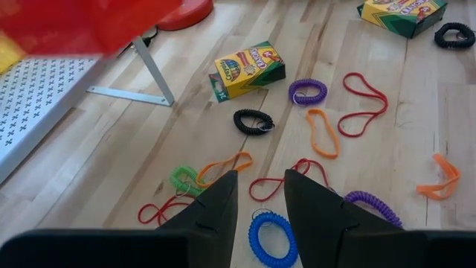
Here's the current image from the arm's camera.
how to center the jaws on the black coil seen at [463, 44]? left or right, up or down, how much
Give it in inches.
12.1 to the right, 2.5 up

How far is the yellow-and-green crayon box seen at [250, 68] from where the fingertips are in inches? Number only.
11.4

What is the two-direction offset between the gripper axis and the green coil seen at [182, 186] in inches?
3.3 to the left, 4.2 down

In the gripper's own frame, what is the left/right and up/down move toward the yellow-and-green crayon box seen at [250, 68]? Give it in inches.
0.2 to the right, 1.1 up

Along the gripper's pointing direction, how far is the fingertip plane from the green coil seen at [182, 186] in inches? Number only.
6.6

